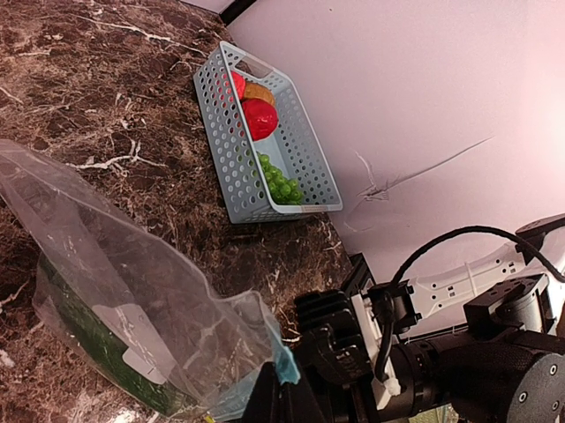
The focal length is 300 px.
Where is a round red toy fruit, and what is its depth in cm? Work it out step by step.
Position in the image: (261, 118)
Edges: (255, 99), (268, 136)
Apparent size = sqrt((268 - 255)^2 + (136 - 99)^2) = 39 px
Physical size ≈ 6.4 cm
Depth = focal length * physical size / apparent size = 300 * 6.4 / 39 = 49.2 cm
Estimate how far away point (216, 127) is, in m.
0.421
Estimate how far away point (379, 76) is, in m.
0.593
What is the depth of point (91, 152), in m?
0.282
